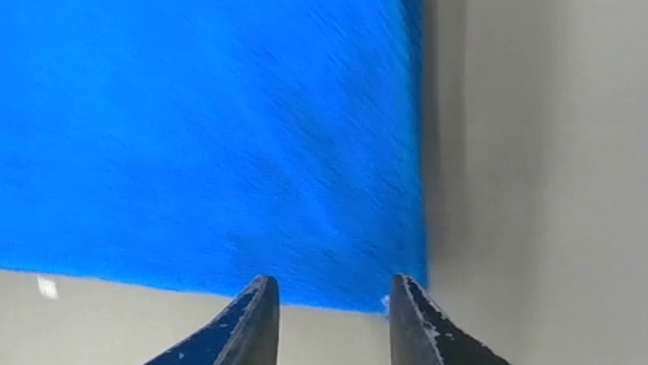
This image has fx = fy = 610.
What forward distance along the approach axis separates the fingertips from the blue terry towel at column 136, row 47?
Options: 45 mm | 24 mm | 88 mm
88 mm
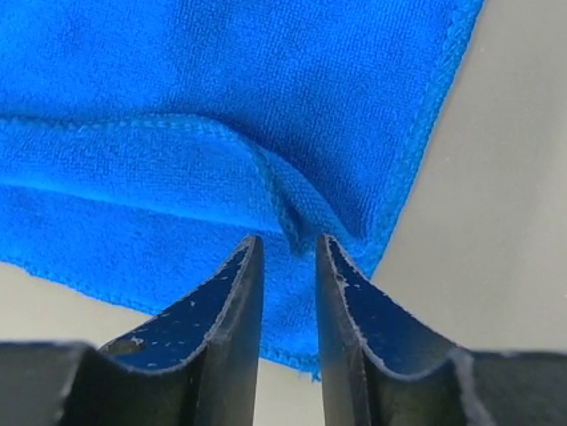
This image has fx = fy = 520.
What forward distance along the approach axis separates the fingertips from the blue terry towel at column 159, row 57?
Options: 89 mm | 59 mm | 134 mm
59 mm
